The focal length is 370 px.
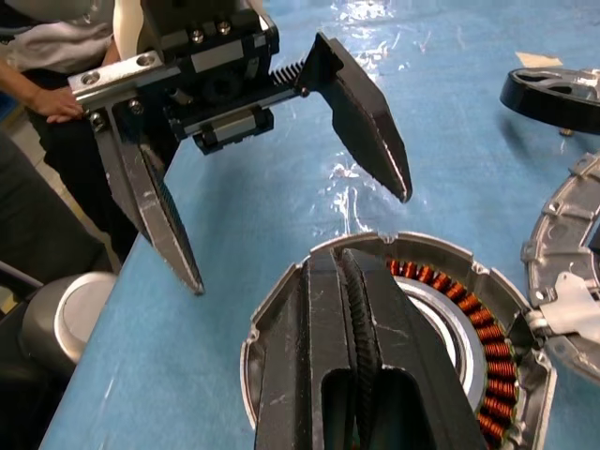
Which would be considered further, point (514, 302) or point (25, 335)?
point (25, 335)

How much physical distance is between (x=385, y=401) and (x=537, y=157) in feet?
0.694

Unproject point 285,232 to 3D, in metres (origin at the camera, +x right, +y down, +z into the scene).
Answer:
(-0.005, 0.005, 0.208)

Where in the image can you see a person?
(41,90)

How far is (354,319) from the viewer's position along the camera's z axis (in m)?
0.070

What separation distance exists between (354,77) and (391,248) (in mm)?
69

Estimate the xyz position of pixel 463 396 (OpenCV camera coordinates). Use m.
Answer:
(0.026, 0.027, 0.057)

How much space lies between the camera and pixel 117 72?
132mm

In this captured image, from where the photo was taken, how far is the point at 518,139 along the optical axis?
0.228 metres

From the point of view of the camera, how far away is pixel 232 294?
0.185 meters

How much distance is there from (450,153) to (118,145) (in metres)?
0.190

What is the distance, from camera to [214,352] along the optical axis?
165 millimetres

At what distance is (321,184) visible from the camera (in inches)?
9.11

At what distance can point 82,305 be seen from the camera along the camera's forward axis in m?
0.310

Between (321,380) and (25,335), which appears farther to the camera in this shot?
(25,335)

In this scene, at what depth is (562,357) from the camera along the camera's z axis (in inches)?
4.08

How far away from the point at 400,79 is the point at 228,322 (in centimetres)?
24.4

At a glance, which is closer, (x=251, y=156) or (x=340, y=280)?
(x=340, y=280)
